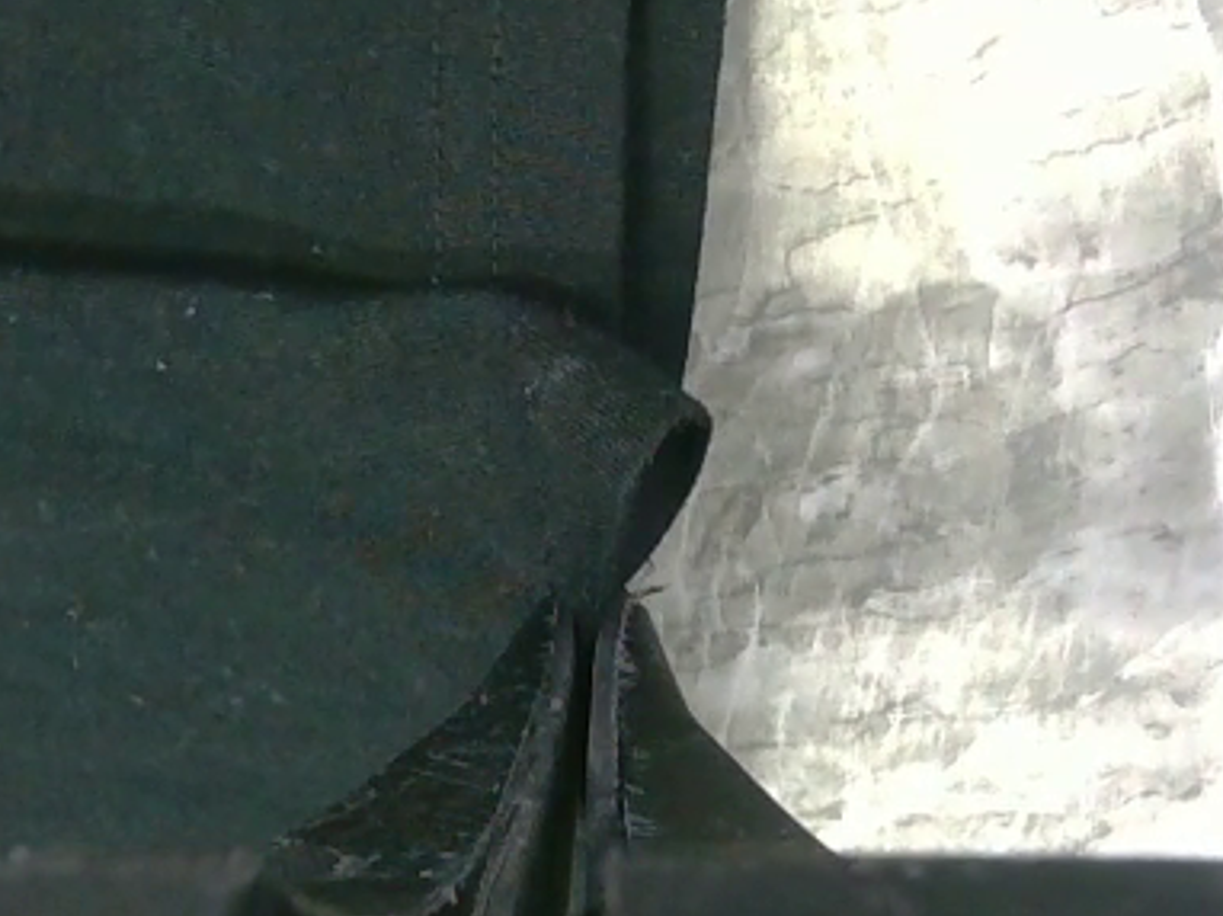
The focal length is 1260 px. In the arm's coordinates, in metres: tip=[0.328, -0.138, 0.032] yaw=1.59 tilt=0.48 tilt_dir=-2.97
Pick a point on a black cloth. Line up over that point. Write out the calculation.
Black cloth: at (152, 142)
Spot straight below the gripper: (610, 554)
Error right in the picture ≈ -0.053 m
Error up in the picture ≈ 0.053 m
Picture right, in the arm's axes = (cos(yaw), sin(yaw)) = (cos(1.59), sin(1.59)) = (-0.019, 1.000)
Picture up, in the arm's axes = (-sin(yaw), cos(yaw)) = (-1.000, -0.019)
Move = error right × picture right + error up × picture up = -0.053 × (-0.019, 1.000) + 0.053 × (-1.000, -0.019) = (-0.052, -0.054) m
Target = tip + move = (0.328, -0.138) + (-0.052, -0.054) = (0.276, -0.192) m
Length of the move = √((-0.052)² + (-0.054)²) = 0.075 m
Already lined up (within 0.02 m)? 0.075 ≥ 0.02, so no
